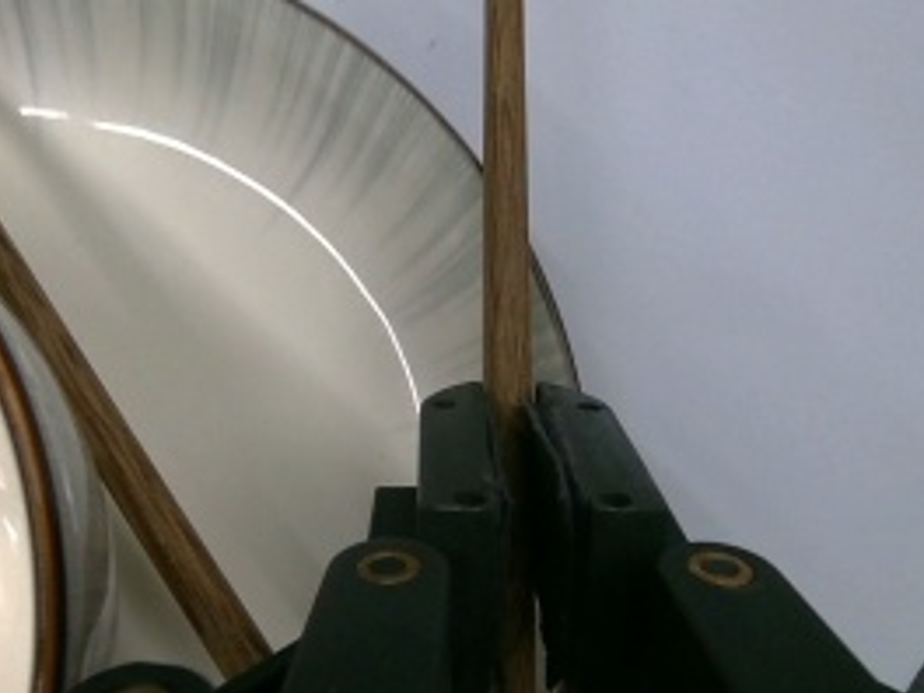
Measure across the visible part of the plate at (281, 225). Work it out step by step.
Real size ≈ 7.0 cm
Edge pixels: (73, 328), (425, 105)
Size in pixels = √((425 − 73)² + (328 − 105)²) = 417 px
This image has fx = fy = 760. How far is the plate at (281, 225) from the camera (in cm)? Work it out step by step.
Depth = focal length × real size ÷ size in pixels = 760 × 7.0 ÷ 417 = 12.8 cm
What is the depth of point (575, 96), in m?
0.16
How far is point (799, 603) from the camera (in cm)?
6.6
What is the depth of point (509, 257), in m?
0.10
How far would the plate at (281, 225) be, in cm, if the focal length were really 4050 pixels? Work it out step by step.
Depth = focal length × real size ÷ size in pixels = 4050 × 7.0 ÷ 417 = 68.0 cm
